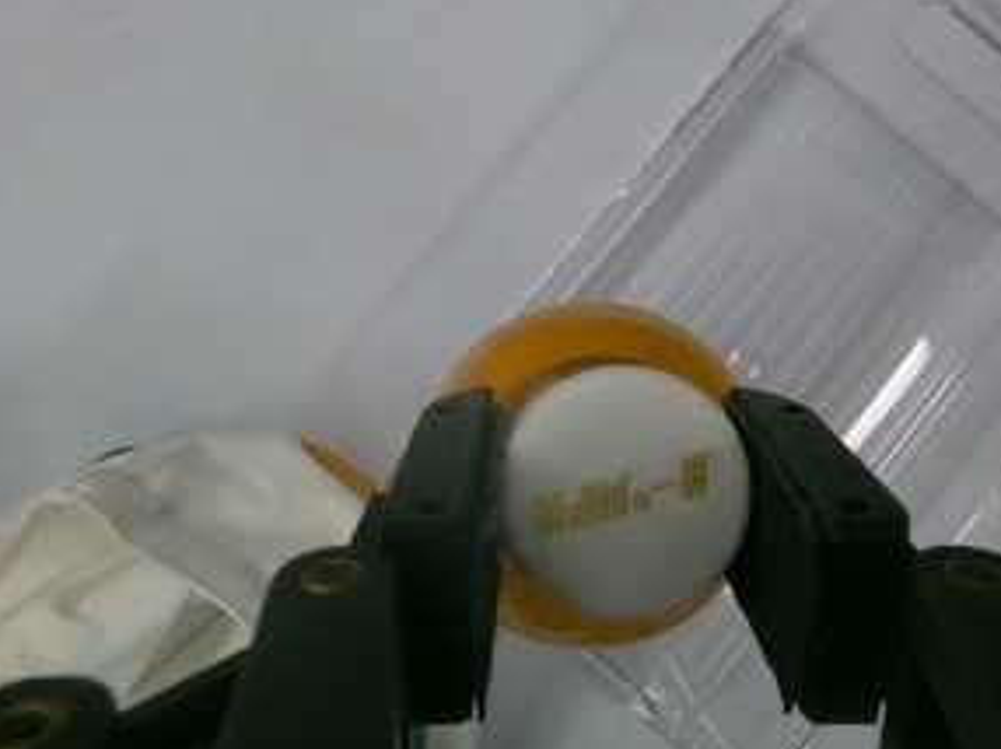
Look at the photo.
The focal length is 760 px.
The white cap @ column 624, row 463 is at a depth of 9 centimetres.
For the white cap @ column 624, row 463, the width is 3 centimetres.
